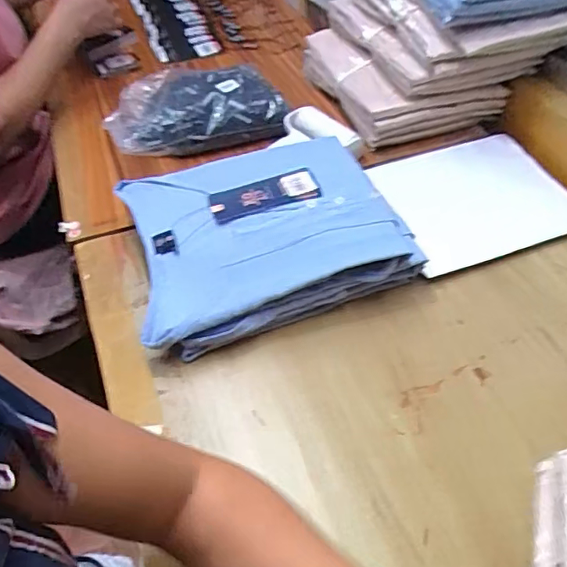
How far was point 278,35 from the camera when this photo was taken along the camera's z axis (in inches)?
39.40

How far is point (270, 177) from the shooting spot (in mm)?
590

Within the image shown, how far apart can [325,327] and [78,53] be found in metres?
0.704

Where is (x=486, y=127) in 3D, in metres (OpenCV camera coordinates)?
(0.305, -0.235, 0.792)

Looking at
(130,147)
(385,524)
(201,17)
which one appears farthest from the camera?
(201,17)

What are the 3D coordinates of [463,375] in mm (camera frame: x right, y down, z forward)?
(177, 91, 511)

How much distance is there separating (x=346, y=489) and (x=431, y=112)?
53.6 cm

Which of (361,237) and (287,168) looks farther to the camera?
(287,168)

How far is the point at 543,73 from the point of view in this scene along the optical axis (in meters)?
0.744

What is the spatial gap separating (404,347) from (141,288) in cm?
29.3

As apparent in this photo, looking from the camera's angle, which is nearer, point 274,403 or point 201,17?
point 274,403

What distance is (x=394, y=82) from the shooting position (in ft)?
2.397

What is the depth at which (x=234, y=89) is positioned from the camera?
74.7cm

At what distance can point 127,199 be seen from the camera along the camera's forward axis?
0.584m

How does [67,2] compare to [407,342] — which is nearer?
[407,342]

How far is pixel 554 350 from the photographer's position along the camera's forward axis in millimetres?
529

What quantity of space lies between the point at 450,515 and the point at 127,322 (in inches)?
14.22

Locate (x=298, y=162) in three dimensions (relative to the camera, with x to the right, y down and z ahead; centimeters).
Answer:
(1.7, -13.8, 60.0)

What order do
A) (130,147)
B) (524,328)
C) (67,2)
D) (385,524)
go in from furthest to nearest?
(67,2), (130,147), (524,328), (385,524)

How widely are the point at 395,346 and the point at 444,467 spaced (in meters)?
0.128

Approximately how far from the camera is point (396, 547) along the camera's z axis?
0.408 m

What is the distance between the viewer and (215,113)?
741 millimetres

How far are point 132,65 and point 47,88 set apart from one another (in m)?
0.170
